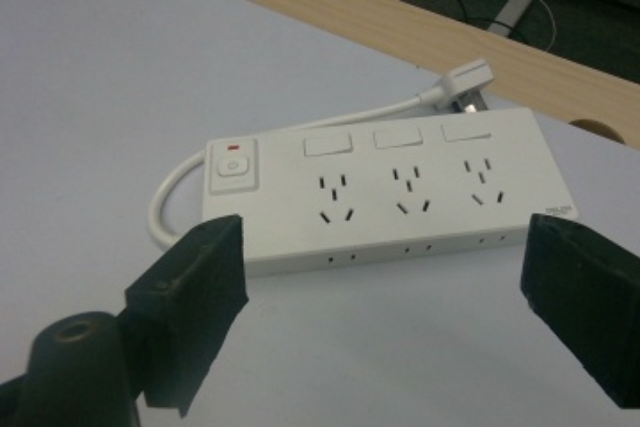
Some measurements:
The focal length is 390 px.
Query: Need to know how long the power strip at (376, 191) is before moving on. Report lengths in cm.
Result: 21.1 centimetres
